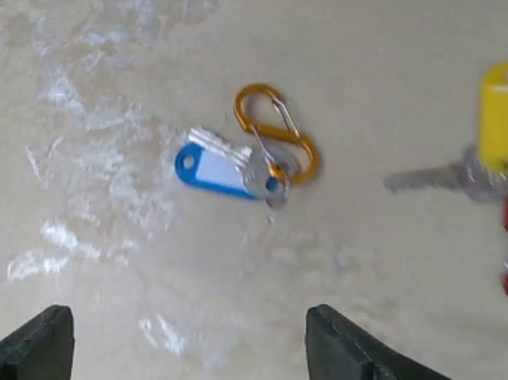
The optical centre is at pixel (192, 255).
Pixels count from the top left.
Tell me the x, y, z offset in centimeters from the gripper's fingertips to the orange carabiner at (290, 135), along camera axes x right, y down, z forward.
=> (4.5, -7.0, 11.4)
